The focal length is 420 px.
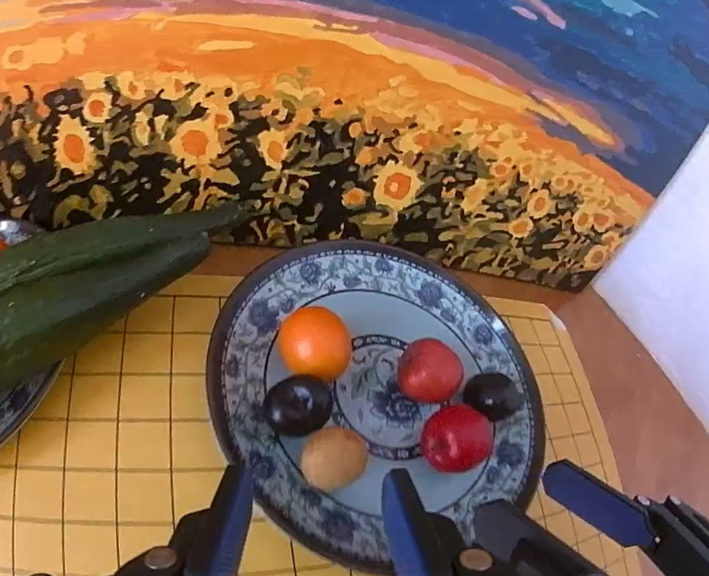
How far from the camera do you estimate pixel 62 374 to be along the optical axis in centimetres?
15.4

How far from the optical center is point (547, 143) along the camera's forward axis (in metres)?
0.228

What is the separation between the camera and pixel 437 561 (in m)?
0.070

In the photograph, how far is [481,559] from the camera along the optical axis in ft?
0.228

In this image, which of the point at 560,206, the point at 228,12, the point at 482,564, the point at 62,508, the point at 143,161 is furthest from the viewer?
the point at 560,206

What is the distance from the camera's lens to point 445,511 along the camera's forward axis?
170mm

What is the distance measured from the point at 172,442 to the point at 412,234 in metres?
0.185

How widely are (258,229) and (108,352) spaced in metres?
0.109

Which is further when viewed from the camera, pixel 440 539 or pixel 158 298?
pixel 158 298

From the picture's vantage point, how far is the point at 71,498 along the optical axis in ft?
0.405

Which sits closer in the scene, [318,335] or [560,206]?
[318,335]

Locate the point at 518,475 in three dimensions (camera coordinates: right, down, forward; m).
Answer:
(0.085, 0.091, 0.186)

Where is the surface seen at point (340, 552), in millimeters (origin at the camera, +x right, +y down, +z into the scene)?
(-3, 98, 134)

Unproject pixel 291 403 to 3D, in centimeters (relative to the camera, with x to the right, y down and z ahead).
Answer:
(-2.4, 4.4, 15.7)

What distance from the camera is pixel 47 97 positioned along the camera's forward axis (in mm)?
144

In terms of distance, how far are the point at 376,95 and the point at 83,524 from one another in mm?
230

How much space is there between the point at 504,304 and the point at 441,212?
3.31 inches

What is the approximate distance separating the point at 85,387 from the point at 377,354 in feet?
0.471

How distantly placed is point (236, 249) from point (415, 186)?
4.31 inches

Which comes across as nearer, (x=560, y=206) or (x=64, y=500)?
(x=64, y=500)

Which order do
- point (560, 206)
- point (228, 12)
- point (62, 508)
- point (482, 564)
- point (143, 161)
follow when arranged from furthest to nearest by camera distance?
point (560, 206) > point (143, 161) > point (228, 12) > point (62, 508) > point (482, 564)

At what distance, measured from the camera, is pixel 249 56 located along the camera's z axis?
16.5cm

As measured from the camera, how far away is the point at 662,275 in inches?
12.51
